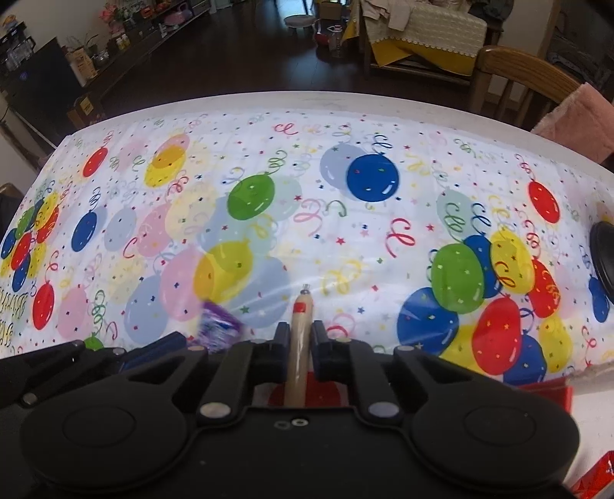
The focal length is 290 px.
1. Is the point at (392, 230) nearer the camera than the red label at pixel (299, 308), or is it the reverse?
The red label at pixel (299, 308)
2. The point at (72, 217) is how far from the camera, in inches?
9.3 inches
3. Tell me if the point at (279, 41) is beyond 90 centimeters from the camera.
Yes
